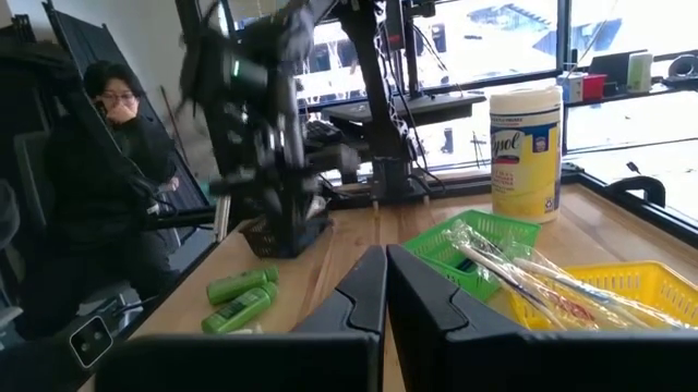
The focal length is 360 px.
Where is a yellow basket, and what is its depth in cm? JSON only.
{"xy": [644, 281], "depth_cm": 33.4}
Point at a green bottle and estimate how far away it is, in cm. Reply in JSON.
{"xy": [226, 288], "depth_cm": 48.4}
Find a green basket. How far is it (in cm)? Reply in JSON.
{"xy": [430, 246], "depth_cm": 47.5}
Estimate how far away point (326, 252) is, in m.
0.592
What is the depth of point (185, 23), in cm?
67.1
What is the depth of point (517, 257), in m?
0.353
